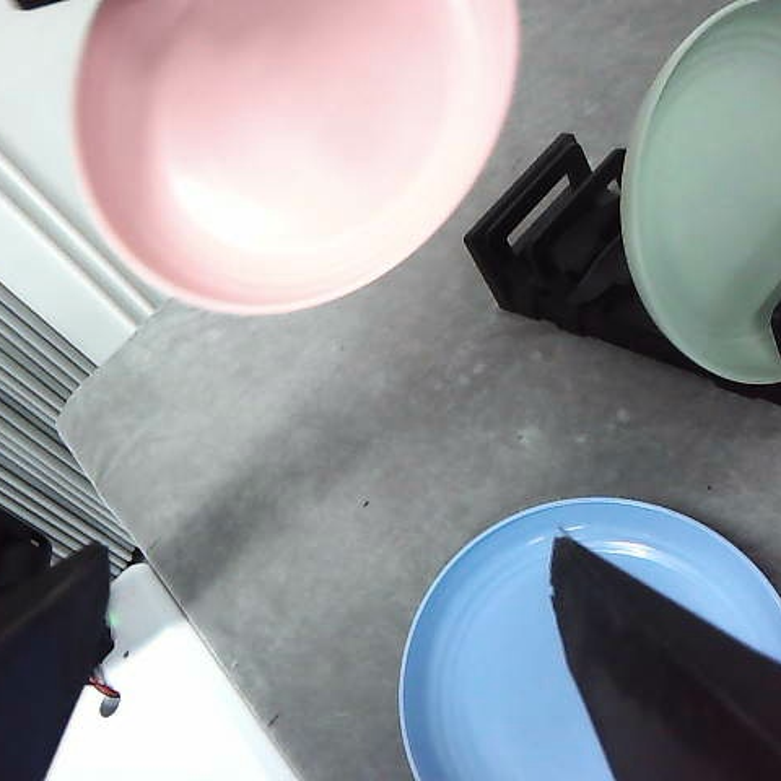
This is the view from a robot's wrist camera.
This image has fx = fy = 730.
Along the approach direction, how far is the pink plate located at (x=275, y=147) past the fingertips?
24.3 cm
What is the depth value of the blue plate located at (x=492, y=711)?
39.7 cm
In the tool frame, what's the up/down move from the current aim to the pink plate located at (x=275, y=147)?
up by 5.4 cm
Could you estimate how far the green plate located at (x=731, y=170) is from the camera?
39.8 cm
Left or right: which way must the jaws travel to line up with the green plate located at (x=731, y=170)?
right
How far across, left or right, is the blue plate located at (x=492, y=711) from the jaws?
right by 8.6 cm
